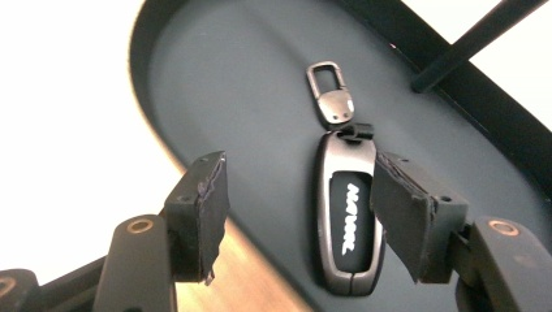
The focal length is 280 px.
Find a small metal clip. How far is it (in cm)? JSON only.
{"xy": [333, 100], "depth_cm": 17.2}
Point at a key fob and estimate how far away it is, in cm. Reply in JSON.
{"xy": [352, 242], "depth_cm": 14.1}
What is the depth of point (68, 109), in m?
0.167
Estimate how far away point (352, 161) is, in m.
0.156
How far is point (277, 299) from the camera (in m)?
0.151
